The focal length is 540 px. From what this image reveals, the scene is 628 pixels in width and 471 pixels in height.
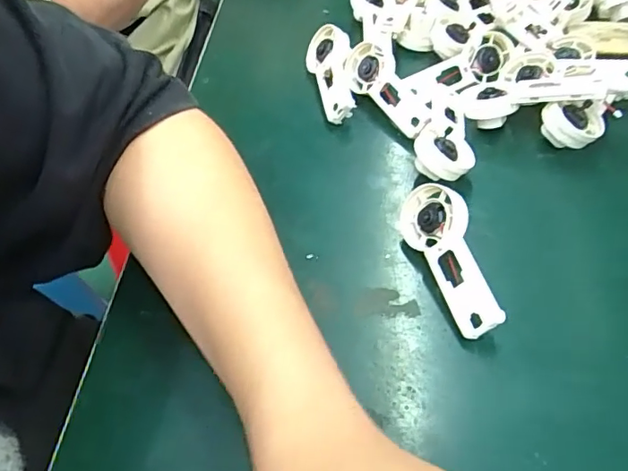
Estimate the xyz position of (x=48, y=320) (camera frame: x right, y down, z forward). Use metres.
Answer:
(-0.183, 0.058, 0.369)

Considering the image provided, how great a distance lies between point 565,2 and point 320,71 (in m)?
0.193

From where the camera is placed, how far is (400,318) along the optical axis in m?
0.296

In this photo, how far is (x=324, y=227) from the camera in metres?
0.344

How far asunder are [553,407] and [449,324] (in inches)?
2.52

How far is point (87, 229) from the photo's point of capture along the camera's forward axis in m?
0.300

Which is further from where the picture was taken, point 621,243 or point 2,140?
point 621,243

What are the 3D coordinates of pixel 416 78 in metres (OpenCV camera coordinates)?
(0.076, -0.117, 0.398)

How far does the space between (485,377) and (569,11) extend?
1.039 ft

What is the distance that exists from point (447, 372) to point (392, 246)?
3.37 inches

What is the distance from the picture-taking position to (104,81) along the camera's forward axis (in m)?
0.274

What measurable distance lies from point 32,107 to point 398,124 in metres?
0.239

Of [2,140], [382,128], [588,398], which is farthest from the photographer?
[382,128]

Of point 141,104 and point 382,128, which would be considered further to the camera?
point 382,128

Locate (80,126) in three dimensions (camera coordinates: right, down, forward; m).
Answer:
(-0.113, -0.052, 0.258)

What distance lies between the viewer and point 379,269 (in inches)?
12.52

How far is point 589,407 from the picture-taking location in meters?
0.256

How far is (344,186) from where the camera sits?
1.207 feet

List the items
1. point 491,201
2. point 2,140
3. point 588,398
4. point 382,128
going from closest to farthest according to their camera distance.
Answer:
1. point 2,140
2. point 588,398
3. point 491,201
4. point 382,128

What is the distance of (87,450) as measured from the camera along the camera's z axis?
10.40 inches

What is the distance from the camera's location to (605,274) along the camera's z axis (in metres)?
0.300

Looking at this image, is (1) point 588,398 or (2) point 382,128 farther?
(2) point 382,128

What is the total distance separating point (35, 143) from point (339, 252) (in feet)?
0.571
